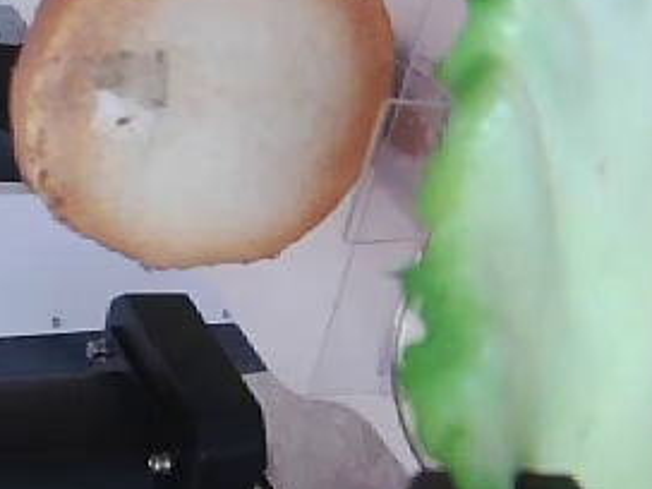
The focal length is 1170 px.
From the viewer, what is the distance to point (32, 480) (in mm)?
430

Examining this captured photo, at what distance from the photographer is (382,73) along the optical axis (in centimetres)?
31.4

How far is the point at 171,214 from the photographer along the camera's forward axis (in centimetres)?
30.8

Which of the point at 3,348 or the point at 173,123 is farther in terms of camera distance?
the point at 3,348

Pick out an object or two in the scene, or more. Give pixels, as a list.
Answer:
- lettuce (622, 204)

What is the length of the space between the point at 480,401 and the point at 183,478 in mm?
343

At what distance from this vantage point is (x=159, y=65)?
0.287 m

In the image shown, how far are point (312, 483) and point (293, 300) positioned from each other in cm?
193.2

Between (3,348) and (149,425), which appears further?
(3,348)

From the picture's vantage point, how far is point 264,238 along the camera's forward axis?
0.325m

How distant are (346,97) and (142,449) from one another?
0.626 ft

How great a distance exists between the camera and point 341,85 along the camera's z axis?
31.1cm

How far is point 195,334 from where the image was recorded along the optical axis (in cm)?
47.6

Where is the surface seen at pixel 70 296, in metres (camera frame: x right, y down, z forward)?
(-0.211, 0.044, 1.023)

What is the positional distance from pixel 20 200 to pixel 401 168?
2.260 feet

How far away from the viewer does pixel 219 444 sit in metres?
0.437

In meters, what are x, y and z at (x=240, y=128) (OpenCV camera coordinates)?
(-0.021, -0.029, 0.304)

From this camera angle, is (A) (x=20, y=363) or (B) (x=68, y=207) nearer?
(B) (x=68, y=207)
